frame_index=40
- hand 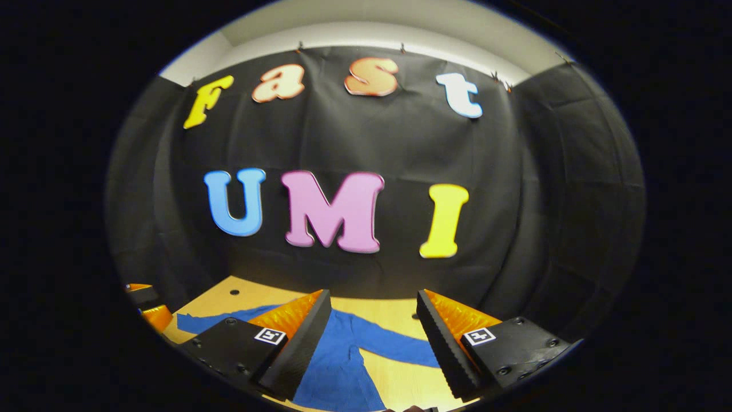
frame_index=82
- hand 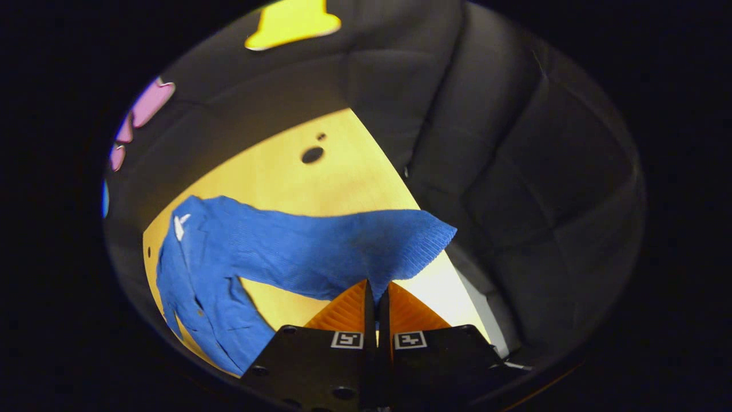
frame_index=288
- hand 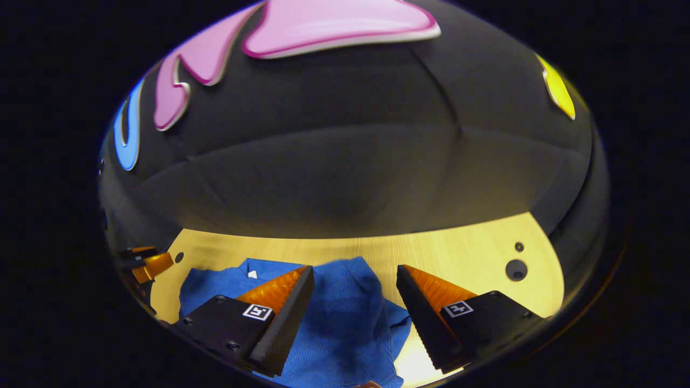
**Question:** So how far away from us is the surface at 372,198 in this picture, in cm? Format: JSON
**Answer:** {"answer_cm": 22.6}

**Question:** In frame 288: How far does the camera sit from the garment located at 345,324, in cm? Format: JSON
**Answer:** {"answer_cm": 16.5}

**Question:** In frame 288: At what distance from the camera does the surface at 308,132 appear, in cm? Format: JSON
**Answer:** {"answer_cm": 15.4}

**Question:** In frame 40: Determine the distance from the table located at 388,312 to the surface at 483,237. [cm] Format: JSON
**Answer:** {"answer_cm": 53.0}

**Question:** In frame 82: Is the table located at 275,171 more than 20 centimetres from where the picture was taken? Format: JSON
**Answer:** {"answer": true}

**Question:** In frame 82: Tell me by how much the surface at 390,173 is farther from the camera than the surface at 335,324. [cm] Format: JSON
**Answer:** {"answer_cm": 25.8}

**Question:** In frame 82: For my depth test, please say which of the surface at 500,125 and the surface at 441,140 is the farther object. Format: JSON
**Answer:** {"answer": "surface at 441,140"}

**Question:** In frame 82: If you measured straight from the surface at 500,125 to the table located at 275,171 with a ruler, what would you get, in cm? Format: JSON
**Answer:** {"answer_cm": 58.7}

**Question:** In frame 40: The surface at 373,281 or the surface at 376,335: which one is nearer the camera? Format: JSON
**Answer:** {"answer": "surface at 376,335"}

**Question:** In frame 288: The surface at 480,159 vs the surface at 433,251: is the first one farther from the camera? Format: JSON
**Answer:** {"answer": false}

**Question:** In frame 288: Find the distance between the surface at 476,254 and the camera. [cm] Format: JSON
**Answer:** {"answer_cm": 21.6}

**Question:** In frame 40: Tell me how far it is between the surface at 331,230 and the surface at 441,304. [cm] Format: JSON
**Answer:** {"answer_cm": 56.3}

